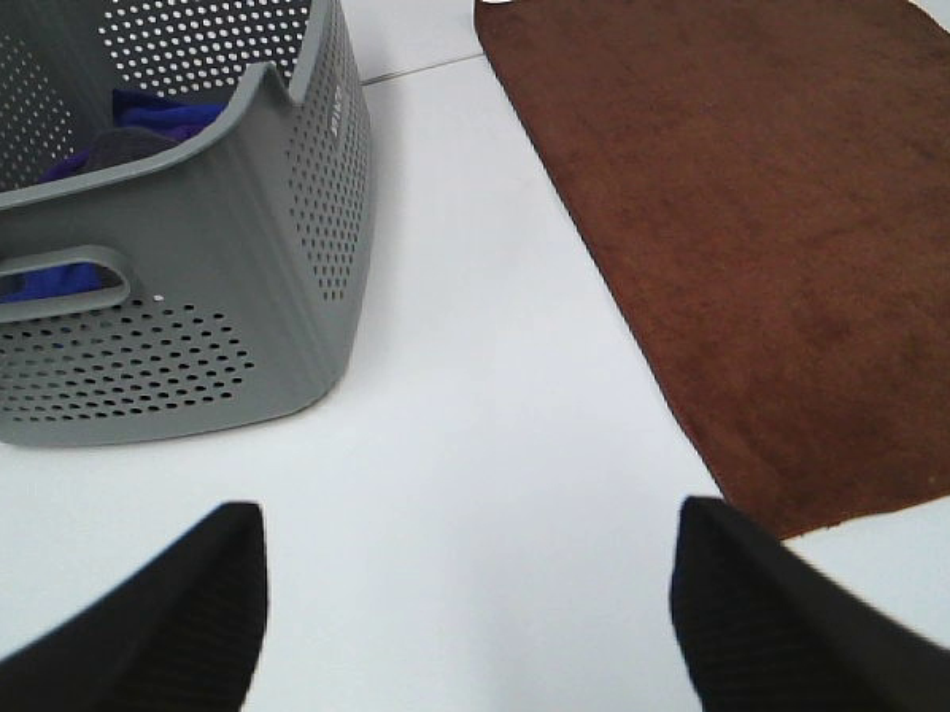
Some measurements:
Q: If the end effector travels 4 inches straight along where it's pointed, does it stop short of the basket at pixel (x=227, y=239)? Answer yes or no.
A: Yes
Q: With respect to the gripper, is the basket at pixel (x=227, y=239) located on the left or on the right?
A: My answer: left.
